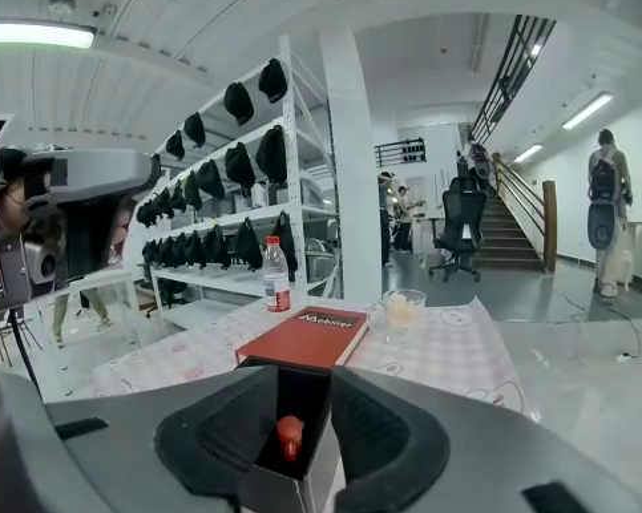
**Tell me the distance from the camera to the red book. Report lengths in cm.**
36.9 cm.

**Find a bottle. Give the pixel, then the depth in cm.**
(275, 278), 48.5 cm

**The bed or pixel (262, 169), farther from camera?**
Not found.

